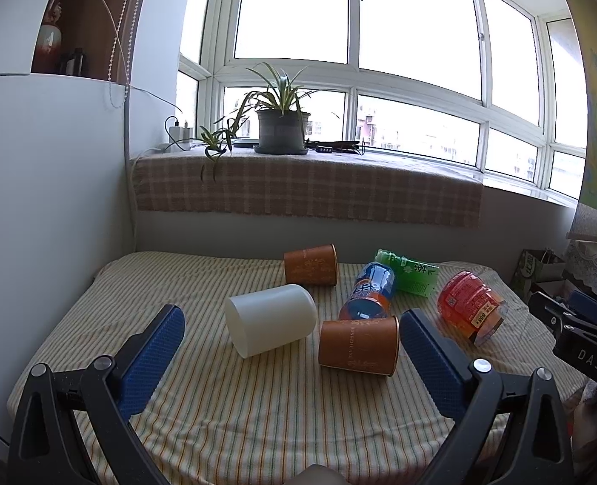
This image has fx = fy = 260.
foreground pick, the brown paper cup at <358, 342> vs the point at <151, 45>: The brown paper cup at <358, 342>.
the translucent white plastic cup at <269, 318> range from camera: 27.1 cm.
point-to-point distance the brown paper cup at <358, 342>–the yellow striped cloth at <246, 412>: 13.4 cm.
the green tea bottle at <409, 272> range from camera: 40.7 cm.
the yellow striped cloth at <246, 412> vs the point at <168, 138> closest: The yellow striped cloth at <246, 412>.
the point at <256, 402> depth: 22.7 cm.
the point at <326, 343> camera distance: 26.0 cm.
